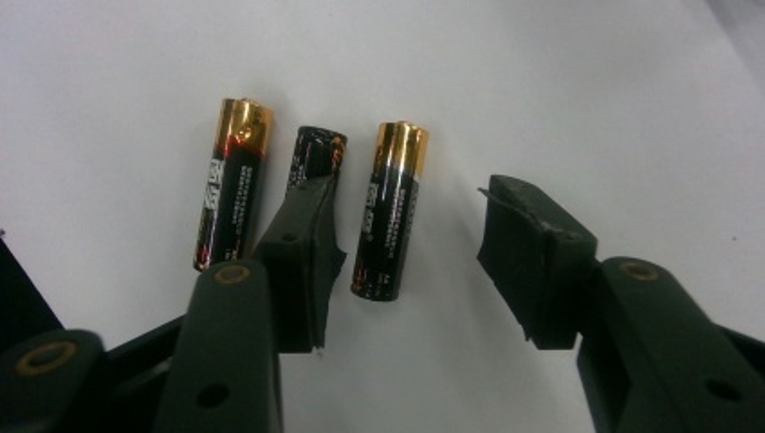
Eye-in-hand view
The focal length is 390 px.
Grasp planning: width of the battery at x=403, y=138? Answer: 1.4 cm
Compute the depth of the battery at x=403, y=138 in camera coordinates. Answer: 10.8 cm
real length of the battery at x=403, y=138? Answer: 5.1 cm
